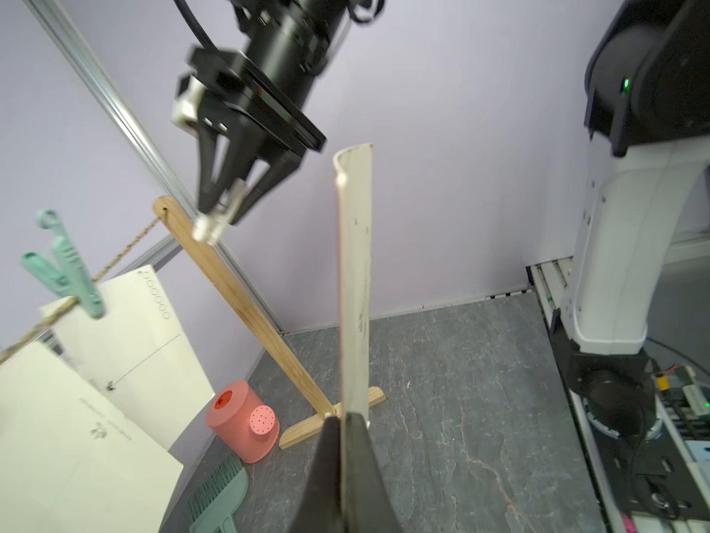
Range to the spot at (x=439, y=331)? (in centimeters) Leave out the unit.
63.2
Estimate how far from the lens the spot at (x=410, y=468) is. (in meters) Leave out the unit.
0.452
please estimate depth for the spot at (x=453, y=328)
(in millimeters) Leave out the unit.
620
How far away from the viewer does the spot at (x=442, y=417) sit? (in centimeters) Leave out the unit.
48.9
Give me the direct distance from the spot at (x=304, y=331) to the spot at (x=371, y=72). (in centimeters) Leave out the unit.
62.8
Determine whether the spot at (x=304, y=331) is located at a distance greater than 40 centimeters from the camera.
Yes.
